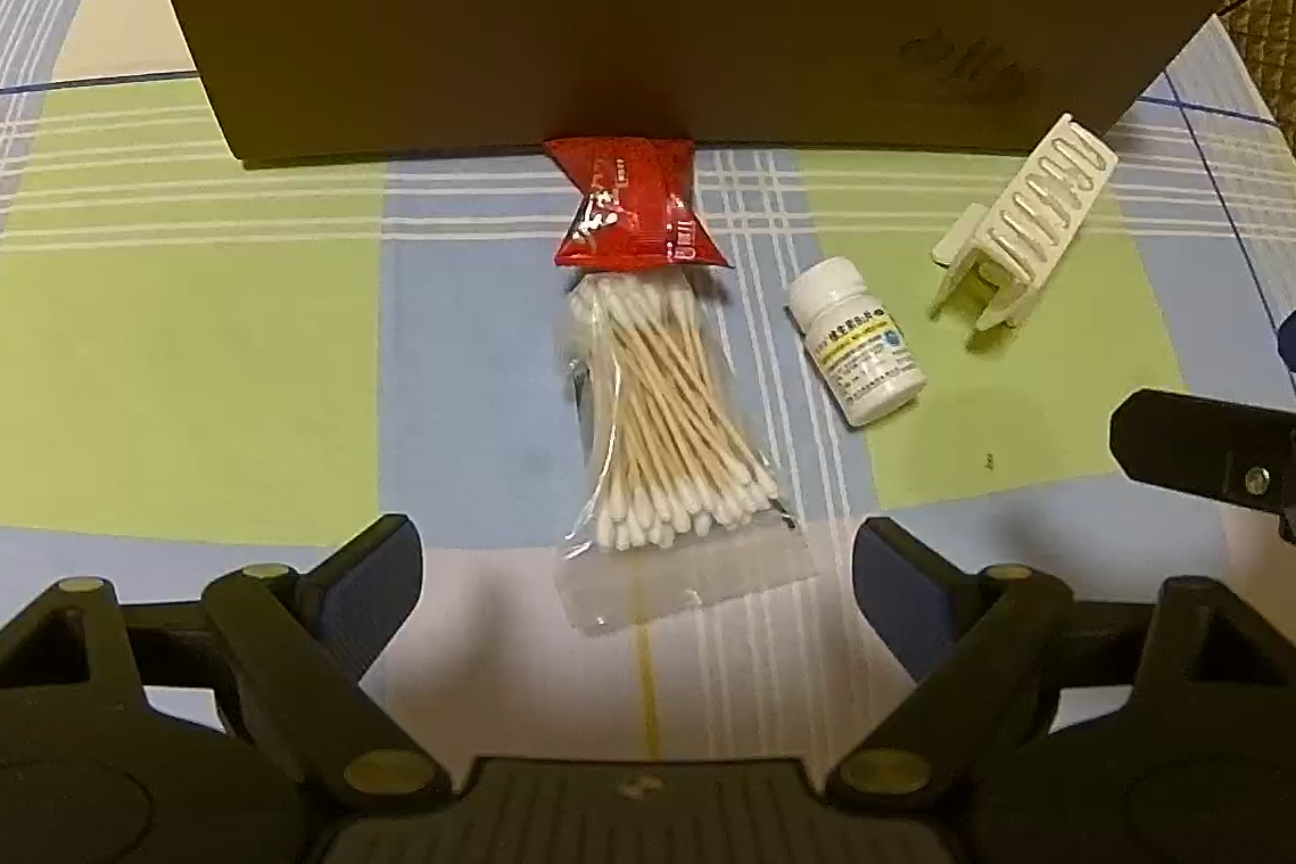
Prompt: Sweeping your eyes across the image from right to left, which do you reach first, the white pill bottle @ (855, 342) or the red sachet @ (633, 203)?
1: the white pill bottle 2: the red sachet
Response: 1

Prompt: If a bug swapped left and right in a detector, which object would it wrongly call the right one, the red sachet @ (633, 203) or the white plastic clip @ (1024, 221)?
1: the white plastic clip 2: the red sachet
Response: 2

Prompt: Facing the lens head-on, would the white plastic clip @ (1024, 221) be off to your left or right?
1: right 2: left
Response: 2

